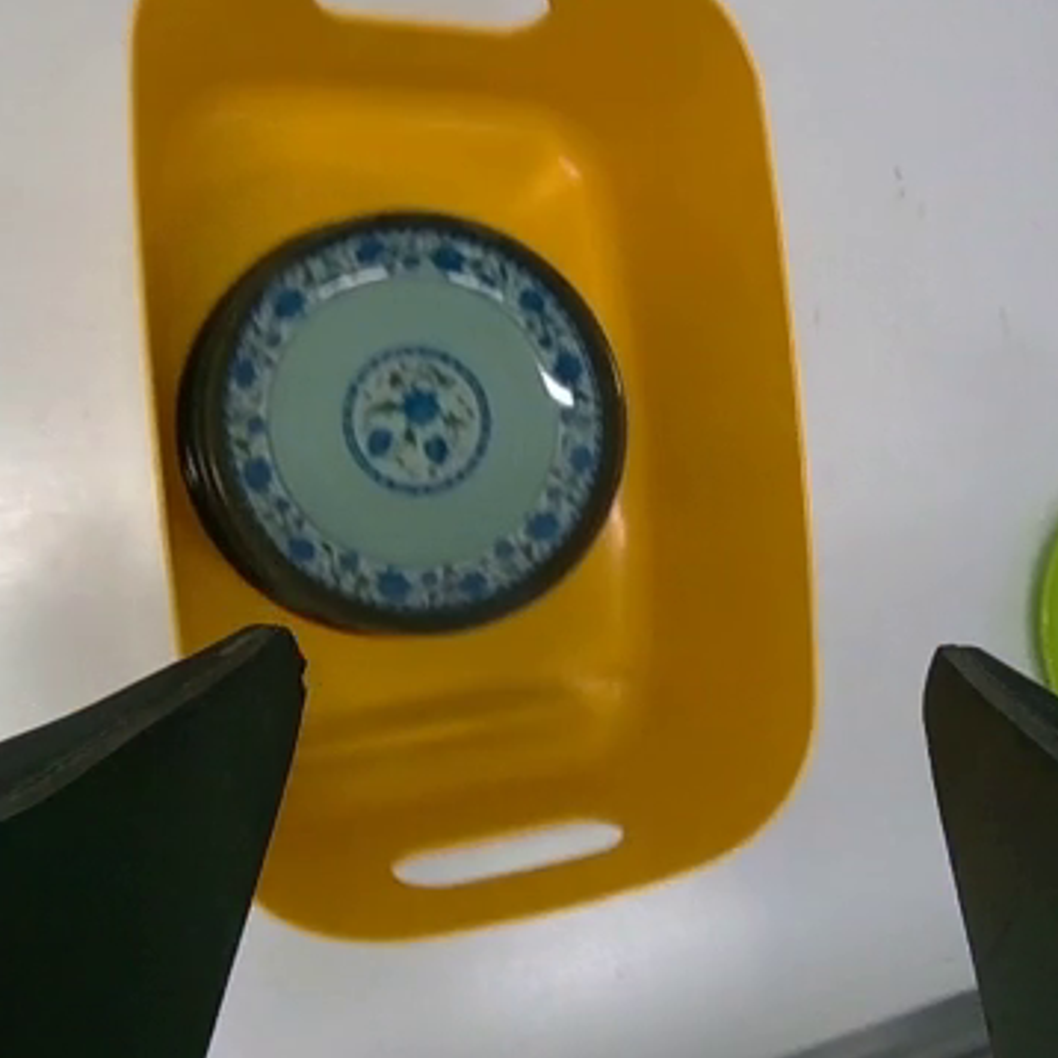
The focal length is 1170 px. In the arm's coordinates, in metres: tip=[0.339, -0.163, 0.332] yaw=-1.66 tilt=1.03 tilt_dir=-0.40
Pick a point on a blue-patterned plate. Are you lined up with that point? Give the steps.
Blue-patterned plate: pixel (400, 397)
Where the gripper would land if it went straight down: (246, 626)
Offset right in the image: about 0.045 m
Offset up in the image: about 0.083 m
Image right, in the arm's axes = (cos(yaw), sin(yaw)) = (cos(-1.66), sin(-1.66)) = (-0.089, -0.996)
Image up, in the arm's axes = (-sin(yaw), cos(yaw)) = (0.996, -0.089)
Move = offset right * image right + offset up * image up = 0.045 * (-0.089, -0.996) + 0.083 * (0.996, -0.089) = (0.079, -0.052) m
Target = tip + move = (0.339, -0.163) + (0.079, -0.052) = (0.418, -0.215) m
Length of the move = sqrt(0.079^2 + (-0.052)^2) = 0.095 m
Lined up (within 0.02 m)? 0.095 >= 0.02, so no
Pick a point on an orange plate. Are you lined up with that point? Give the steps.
Orange plate: pixel (598, 131)
Where the gripper would land if it went straight down: (246, 626)
Offset right in the image: about 0.129 m
Offset up in the image: about 0.206 m
Image right, in the arm's axes = (cos(yaw), sin(yaw)) = (cos(-1.66), sin(-1.66)) = (-0.089, -0.996)
Image up, in the arm's axes = (-sin(yaw), cos(yaw)) = (0.996, -0.089)
Move = offset right * image right + offset up * image up = 0.129 * (-0.089, -0.996) + 0.206 * (0.996, -0.089) = (0.194, -0.147) m
Target = tip + move = (0.339, -0.163) + (0.194, -0.147) = (0.533, -0.310) m
Length of the move = sqrt(0.194^2 + (-0.147)^2) = 0.243 m
Lined up (within 0.02 m)? 0.243 >= 0.02, so no
